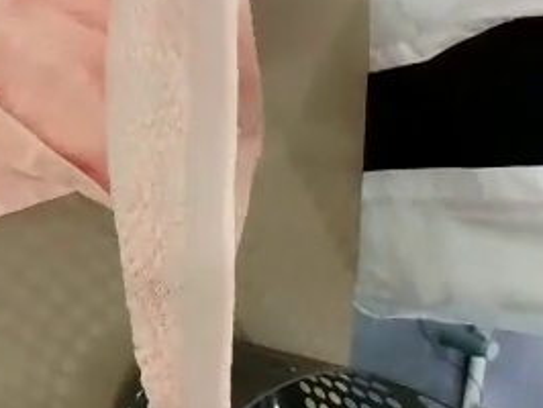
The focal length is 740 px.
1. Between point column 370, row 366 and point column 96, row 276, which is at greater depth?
Point column 370, row 366.
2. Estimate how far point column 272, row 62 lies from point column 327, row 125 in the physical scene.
8.5 cm.
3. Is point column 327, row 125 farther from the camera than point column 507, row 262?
Yes.
